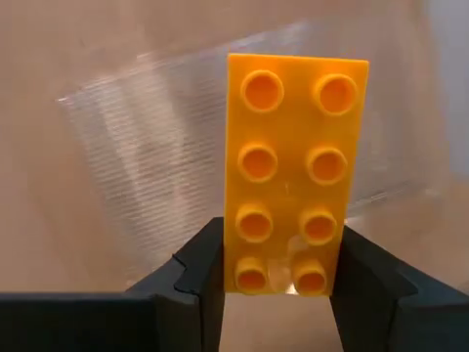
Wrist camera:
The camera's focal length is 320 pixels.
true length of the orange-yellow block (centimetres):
6.0
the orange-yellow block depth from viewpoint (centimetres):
7.2
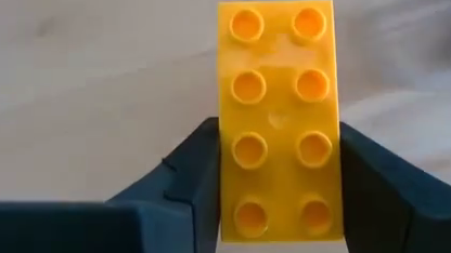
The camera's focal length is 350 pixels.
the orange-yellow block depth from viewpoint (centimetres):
8.6
